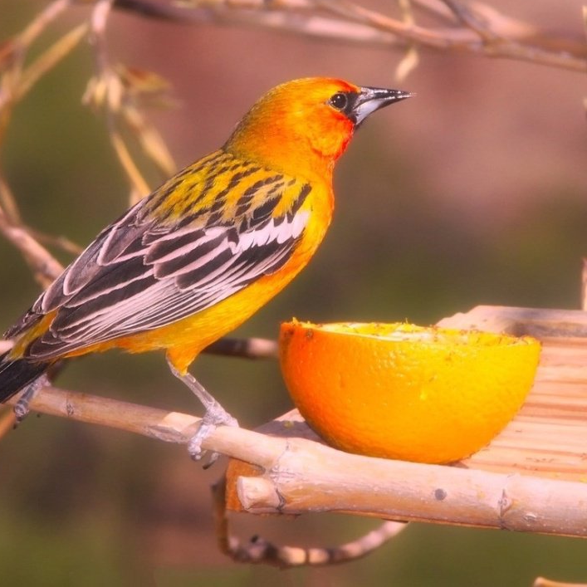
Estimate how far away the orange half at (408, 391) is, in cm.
413.5
